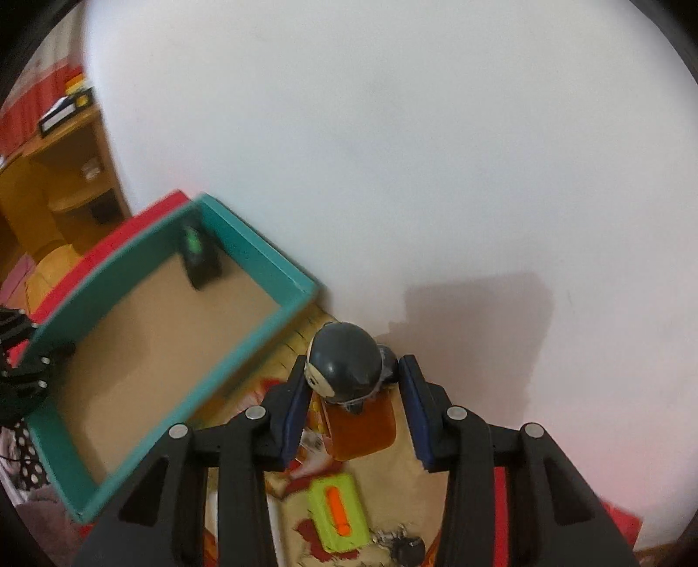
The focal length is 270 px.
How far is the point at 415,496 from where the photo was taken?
175 mm

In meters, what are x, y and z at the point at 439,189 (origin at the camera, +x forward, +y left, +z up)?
(0.120, -0.043, 0.051)

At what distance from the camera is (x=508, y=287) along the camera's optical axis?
0.129m

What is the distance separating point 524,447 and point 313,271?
20.1 cm

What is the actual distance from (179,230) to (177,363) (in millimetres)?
143

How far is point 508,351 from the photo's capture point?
0.153 metres

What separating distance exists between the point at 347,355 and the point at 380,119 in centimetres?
11.2

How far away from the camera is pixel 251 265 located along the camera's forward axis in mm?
248

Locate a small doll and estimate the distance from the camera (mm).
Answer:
(345,371), 87 mm

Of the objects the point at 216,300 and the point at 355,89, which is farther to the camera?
the point at 216,300

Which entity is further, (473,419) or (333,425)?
(333,425)

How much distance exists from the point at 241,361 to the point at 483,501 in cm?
16.5

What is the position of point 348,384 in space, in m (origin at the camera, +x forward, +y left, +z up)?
(0.088, 0.001, -0.031)

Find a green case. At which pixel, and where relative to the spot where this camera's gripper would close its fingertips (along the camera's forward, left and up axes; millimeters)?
(336, 510), offset (29, 13, -134)

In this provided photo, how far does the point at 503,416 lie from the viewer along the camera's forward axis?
7.54 inches

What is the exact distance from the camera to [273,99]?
0.447 feet

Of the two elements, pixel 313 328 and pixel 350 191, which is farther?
pixel 313 328

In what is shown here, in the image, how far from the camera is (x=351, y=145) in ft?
0.435

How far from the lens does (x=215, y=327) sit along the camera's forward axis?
8.92 inches
